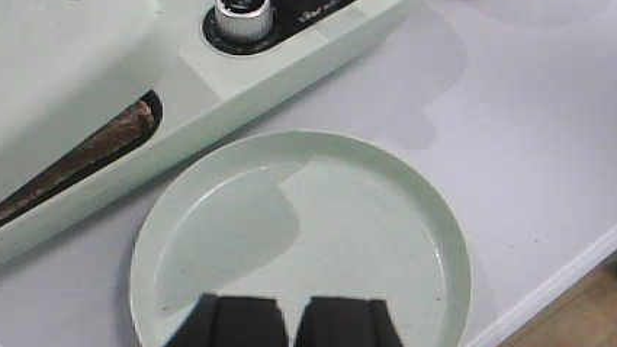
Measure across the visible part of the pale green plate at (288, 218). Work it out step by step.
True size ≈ 18.2 cm
Opposite edges: (140, 234), (469, 267)
Size in pixels = √((469 − 140)² + (267 − 234)²) = 331 px
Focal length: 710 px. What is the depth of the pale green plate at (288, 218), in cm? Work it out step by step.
Depth = focal length × true size / size in pixels = 710 × 18.2 / 331 = 39.0 cm
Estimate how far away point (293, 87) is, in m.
0.434
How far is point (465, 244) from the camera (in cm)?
39.0
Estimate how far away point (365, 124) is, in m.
0.463
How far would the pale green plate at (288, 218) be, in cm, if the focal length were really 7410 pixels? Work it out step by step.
Depth = focal length × true size / size in pixels = 7410 × 18.2 / 331 = 407.4 cm
